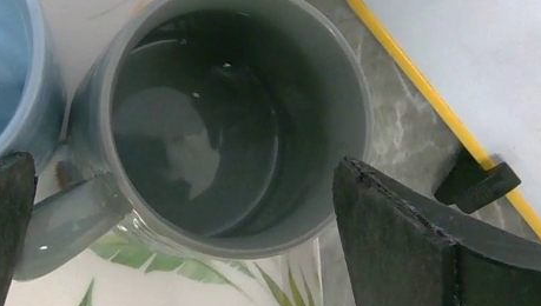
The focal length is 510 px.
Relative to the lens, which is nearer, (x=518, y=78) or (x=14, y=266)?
(x=14, y=266)

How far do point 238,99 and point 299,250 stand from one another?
0.251 feet

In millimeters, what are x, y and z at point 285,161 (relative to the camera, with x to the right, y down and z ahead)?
(6, 3, 230)

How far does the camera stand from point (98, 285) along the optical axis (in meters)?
0.219

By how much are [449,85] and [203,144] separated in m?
0.127

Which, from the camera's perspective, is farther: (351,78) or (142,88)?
(142,88)

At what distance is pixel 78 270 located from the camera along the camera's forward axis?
216 mm

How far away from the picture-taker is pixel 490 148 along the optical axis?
0.901 ft

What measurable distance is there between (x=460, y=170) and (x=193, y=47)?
16.0 centimetres

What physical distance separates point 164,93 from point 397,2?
12.2 cm

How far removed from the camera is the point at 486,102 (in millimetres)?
264

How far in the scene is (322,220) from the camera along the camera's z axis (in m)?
0.162

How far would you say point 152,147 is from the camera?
23.0 centimetres

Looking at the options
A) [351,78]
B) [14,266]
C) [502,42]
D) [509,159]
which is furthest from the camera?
[509,159]

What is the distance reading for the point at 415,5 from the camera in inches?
9.89

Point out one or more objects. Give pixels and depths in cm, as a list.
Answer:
- grey-green mug (231, 127): 24.3 cm

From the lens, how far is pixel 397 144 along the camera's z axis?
28.8 cm

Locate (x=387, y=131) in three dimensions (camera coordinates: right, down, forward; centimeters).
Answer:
(6.2, -1.2, 28.7)
